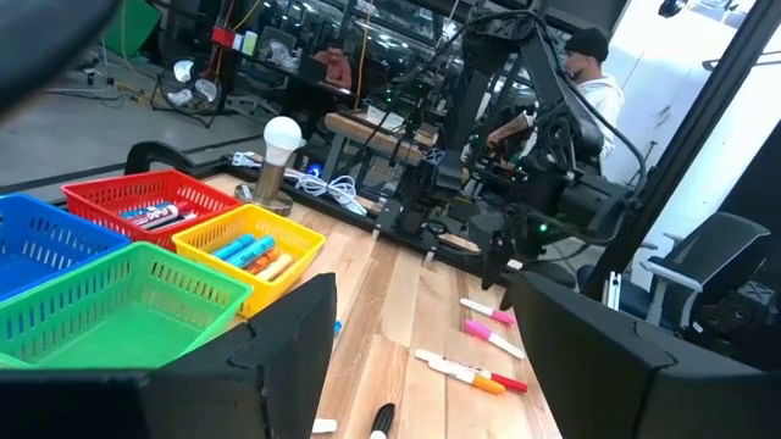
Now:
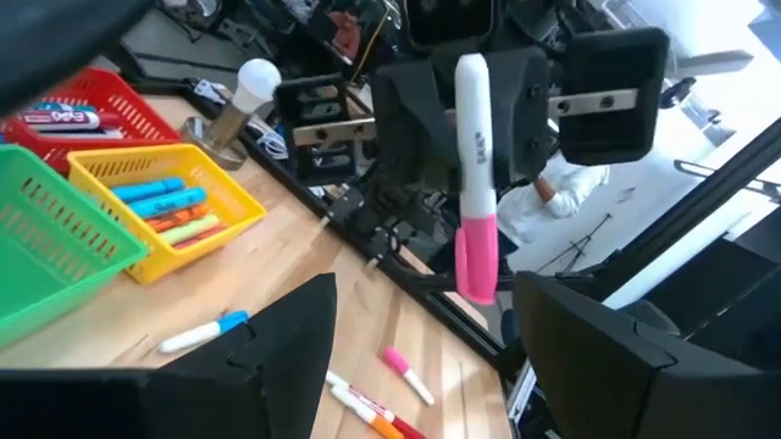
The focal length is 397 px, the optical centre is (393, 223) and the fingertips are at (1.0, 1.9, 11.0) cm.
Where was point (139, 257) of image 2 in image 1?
[246, 296]
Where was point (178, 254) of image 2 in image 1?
[274, 285]
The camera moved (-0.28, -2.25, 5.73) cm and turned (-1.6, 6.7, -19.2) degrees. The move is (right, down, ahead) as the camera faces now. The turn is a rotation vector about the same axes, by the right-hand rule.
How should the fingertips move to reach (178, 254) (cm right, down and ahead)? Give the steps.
Match in image 1: (274, 285)
Lens distortion: small
Corrected for the turn = (274, 285) rotated by (1.6, -6.7, 19.2) degrees = (210, 224)
Shift in x = 210 - 178 = 32 px
Pixels from centre = 210 - 393 = -183 px
Depth = (focal length * move right - pixels from centre * move ahead) / shift = (397 * (-0.28) - (-183) * 5.73) / 32 = (-111.16 - (-1048.59)) / 32 = 937.43 / 32 = 29.3 cm
Right of the camera = (x - centre x) * depth / focal length = (178 - 393) * 29.3 / 397 = -15.9 cm
Down from the camera = (y - centre y) * depth / focal length = (254 - 223) * 29.3 / 397 = 2.3 cm
From the fingertips = (right, down, depth) - fingertips = (-15.9, 2.3, 29.3) - (1.0, 1.9, 11.0) = (-16.9, 0.4, 18.3) cm
Between the fingers? no
